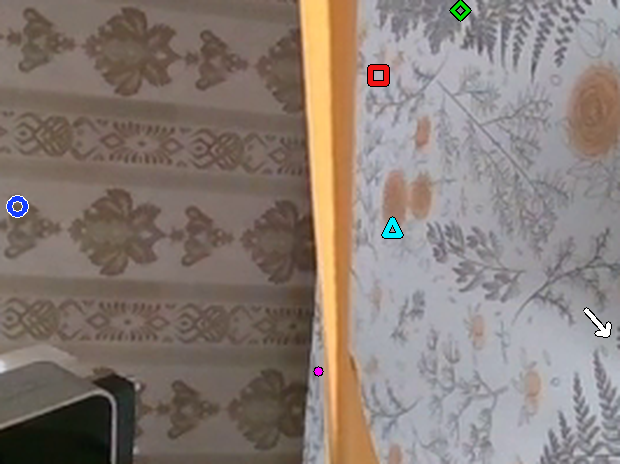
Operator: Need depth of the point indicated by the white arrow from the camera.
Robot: 375mm
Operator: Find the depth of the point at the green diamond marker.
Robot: 515mm
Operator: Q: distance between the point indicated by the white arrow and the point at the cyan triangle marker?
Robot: 233mm
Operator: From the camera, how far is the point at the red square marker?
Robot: 629mm
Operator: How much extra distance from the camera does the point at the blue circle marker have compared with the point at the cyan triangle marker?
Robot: 104mm
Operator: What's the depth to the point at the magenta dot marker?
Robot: 729mm
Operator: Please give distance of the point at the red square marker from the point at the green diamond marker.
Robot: 122mm
